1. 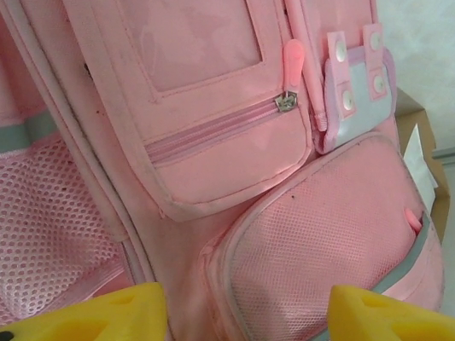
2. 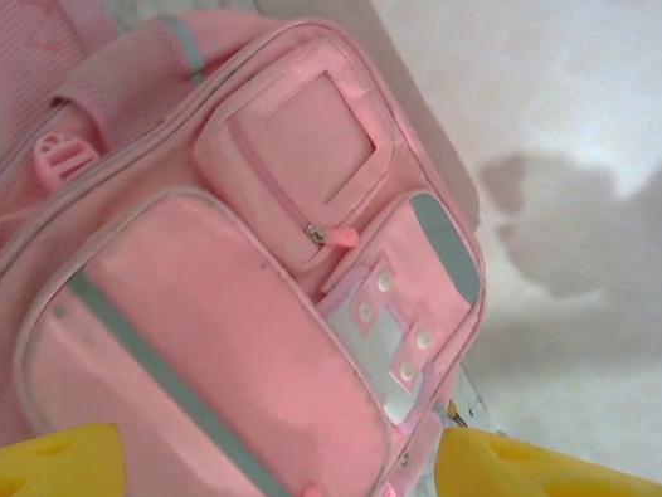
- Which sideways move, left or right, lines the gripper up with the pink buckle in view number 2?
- Left
